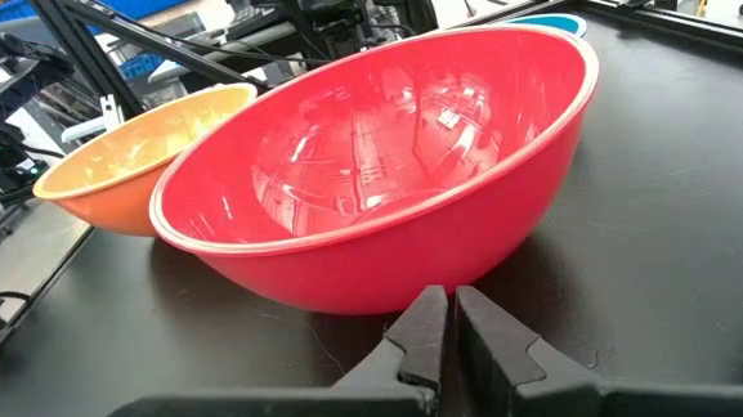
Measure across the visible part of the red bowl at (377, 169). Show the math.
Actual size ≈ 17.5 cm
Opposite edges: (189, 252), (588, 103)
Size in pixels = sqrt((588 - 189)^2 + (252 - 103)^2) = 426 px
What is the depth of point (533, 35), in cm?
26.8
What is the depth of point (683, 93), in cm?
38.0
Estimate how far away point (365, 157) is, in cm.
35.2
